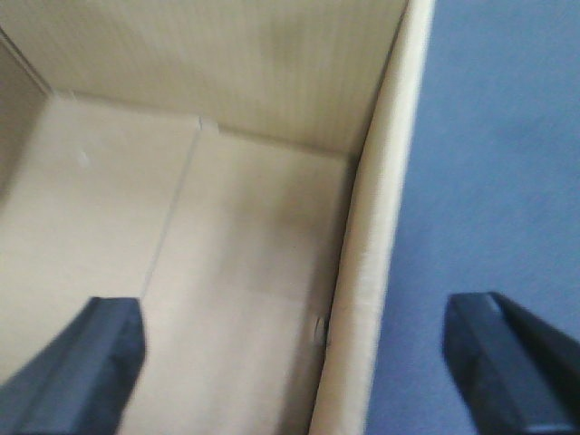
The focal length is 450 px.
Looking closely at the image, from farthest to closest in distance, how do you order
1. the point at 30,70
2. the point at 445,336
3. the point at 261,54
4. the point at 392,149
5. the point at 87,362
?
the point at 30,70 > the point at 261,54 > the point at 392,149 > the point at 445,336 > the point at 87,362

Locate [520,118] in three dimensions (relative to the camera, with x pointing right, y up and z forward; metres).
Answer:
(0.204, 0.074, 0.400)

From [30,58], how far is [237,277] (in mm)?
231

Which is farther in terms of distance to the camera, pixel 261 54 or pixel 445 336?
pixel 261 54

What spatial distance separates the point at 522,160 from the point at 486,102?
6.1 cm

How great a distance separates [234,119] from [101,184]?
4.61 inches

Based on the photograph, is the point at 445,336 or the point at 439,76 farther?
the point at 439,76

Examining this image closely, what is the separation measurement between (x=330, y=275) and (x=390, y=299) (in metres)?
0.055

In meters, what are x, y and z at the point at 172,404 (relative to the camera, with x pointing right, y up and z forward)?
(-0.078, -0.135, 0.300)

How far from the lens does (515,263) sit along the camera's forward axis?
357 mm

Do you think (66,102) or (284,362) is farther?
(66,102)

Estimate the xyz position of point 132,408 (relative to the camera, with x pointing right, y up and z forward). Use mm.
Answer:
(-101, -134, 292)

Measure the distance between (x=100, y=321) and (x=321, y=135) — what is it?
268mm

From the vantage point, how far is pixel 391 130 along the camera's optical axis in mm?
153

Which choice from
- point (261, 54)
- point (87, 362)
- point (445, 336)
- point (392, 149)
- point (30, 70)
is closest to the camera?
point (87, 362)

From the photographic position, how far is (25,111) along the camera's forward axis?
0.363 meters

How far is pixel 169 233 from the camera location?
0.341 metres

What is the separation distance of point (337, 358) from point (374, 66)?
0.169m

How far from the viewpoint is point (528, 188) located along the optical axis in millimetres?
378

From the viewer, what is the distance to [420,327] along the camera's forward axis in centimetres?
34.1

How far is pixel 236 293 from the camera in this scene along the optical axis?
325 mm

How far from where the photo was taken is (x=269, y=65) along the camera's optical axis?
289 mm

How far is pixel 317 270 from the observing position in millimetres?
332
